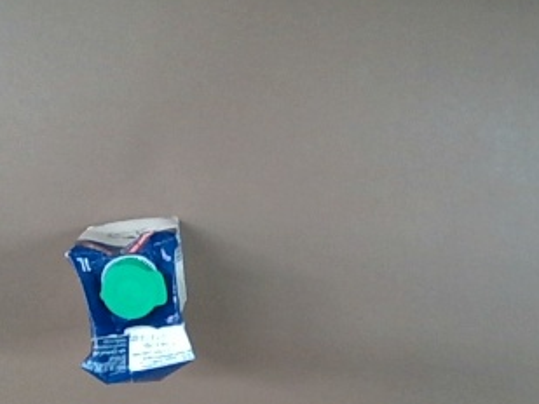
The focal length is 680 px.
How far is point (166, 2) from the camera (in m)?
0.530
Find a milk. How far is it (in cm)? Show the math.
Pixel: (131, 300)
Edge pixels: (88, 305), (185, 295)
Apparent span = sqrt((185 - 88)^2 + (305 - 295)^2) = 98 px
Physical span ≈ 5.2 cm
Distance from the camera = focal length * physical span / apparent span = 680 * 5.2 / 98 = 36.1 cm
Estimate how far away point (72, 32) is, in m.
0.532
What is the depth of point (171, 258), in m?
0.366
